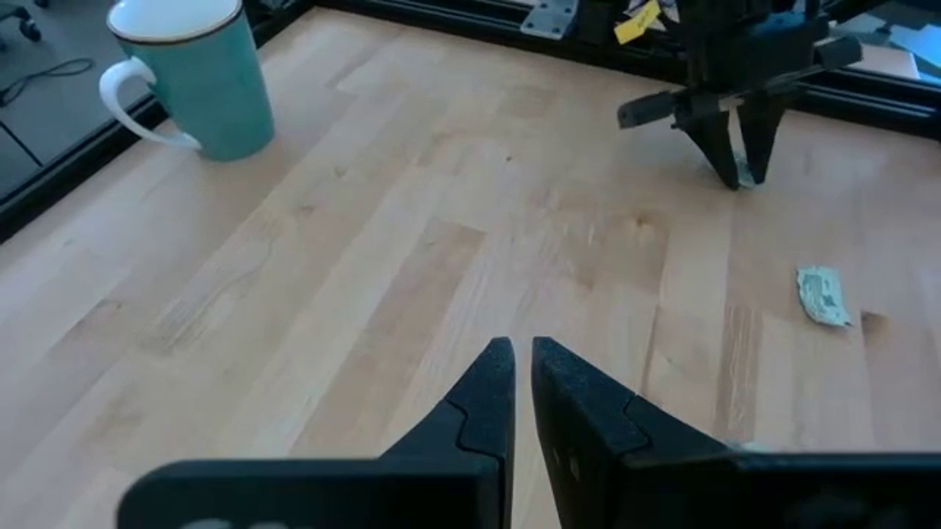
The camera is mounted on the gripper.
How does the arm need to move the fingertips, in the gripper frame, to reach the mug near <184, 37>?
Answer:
Left 0.216m, up 0.096m and forward 0.272m
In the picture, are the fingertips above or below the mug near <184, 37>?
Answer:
Below
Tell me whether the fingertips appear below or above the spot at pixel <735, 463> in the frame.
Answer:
Above
